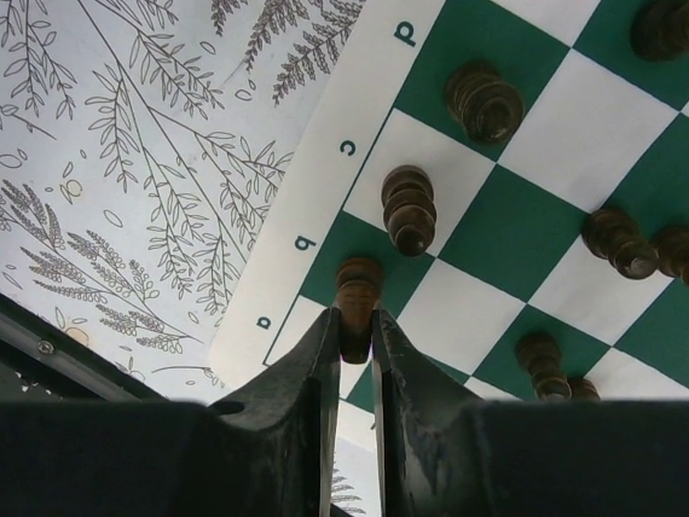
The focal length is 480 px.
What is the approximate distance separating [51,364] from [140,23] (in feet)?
0.502

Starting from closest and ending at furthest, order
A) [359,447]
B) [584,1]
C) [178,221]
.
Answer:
[584,1] < [178,221] < [359,447]

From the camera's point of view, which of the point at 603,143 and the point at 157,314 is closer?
the point at 603,143

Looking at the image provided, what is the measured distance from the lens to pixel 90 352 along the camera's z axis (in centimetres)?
20.8

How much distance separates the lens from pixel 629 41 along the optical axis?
12.8 cm

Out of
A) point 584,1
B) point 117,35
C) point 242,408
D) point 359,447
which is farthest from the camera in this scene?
point 359,447

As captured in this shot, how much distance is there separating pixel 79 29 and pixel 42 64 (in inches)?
0.71

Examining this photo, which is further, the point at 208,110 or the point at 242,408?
the point at 208,110

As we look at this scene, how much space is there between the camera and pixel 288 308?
17.9cm

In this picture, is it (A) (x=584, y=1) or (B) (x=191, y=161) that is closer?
(A) (x=584, y=1)

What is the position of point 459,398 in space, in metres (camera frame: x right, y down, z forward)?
(0.020, 0.024, 0.079)

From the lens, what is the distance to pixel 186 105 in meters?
0.153

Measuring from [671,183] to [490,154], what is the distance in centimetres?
5.7

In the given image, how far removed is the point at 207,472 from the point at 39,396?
225 millimetres

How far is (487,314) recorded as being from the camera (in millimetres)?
170

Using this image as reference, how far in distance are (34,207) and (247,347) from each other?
0.094 metres

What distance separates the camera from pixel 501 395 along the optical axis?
0.184m

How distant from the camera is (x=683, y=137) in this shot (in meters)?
0.136

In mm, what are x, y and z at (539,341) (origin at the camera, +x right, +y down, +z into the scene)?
(70, 30, 167)

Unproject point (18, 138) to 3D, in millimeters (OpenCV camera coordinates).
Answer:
(-112, -41, 165)

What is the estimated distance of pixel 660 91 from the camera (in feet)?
0.432

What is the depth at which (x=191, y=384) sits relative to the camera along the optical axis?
0.203 meters
